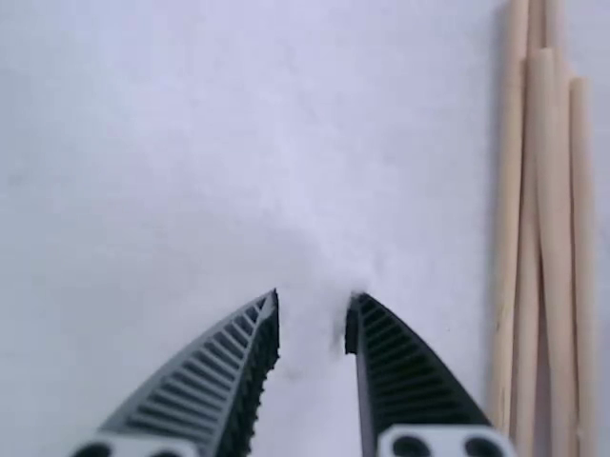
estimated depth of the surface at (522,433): 15.0 cm
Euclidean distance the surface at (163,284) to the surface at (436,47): 11.3 cm
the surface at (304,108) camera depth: 13.0 cm
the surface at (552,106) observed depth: 12.6 cm
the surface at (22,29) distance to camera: 12.6 cm
